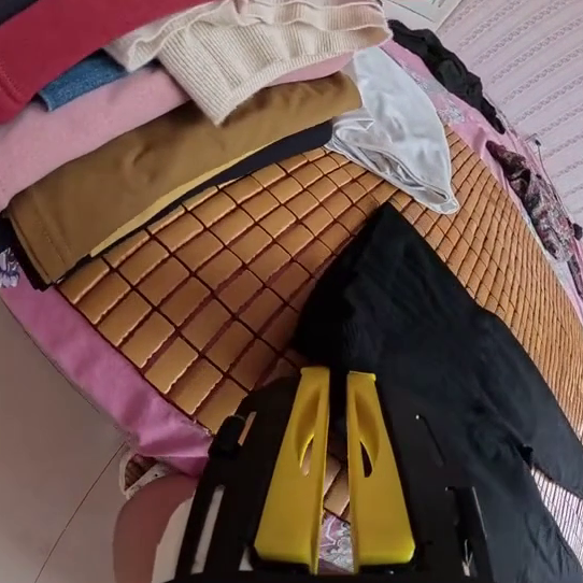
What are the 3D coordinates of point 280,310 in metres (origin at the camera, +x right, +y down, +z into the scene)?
(-0.009, 0.014, 0.240)

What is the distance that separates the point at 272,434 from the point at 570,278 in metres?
1.081

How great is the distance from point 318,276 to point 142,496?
21.9 cm

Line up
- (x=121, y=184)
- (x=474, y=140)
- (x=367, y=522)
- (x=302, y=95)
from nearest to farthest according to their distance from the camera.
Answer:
(x=367, y=522)
(x=121, y=184)
(x=302, y=95)
(x=474, y=140)

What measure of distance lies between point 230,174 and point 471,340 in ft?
1.024

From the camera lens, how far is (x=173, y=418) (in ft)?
0.599

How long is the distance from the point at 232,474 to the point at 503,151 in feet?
3.147

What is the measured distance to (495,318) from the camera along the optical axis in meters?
0.350

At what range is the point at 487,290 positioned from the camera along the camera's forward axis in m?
0.389

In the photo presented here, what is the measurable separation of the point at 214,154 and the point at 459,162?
54.0cm

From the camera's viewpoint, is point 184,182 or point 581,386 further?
point 581,386

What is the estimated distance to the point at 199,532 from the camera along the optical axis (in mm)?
55

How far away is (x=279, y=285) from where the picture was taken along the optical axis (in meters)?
0.248

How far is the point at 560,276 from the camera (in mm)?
643

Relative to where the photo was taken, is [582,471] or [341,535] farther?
[582,471]

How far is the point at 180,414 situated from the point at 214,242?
13.1 centimetres

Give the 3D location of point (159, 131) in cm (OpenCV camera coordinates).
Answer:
(-8.7, -10.6, 18.1)

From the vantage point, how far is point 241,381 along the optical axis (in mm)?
204

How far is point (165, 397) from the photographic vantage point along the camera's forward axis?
0.599 ft

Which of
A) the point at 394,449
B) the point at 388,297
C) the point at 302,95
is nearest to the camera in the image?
the point at 394,449

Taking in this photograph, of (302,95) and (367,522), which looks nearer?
(367,522)

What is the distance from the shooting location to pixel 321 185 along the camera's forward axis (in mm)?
318

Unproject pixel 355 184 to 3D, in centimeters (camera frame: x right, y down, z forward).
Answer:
(7.0, -12.7, 34.4)
